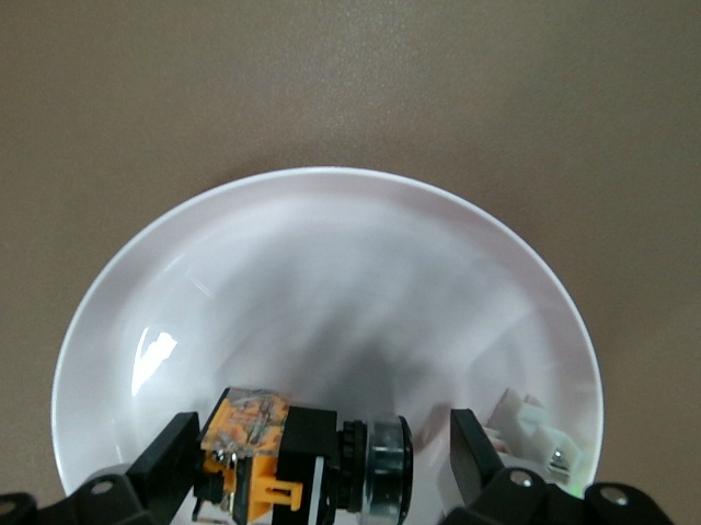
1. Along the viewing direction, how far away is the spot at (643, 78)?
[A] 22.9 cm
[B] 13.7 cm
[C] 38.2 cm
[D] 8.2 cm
B
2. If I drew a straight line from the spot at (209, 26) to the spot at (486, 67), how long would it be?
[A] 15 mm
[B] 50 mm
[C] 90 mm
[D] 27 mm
C
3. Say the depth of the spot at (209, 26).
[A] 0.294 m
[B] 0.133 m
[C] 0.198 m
B
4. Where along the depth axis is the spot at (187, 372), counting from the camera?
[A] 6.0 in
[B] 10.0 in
A
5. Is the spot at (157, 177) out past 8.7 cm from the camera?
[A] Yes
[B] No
A
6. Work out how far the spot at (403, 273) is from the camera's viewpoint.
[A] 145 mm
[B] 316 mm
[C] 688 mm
A
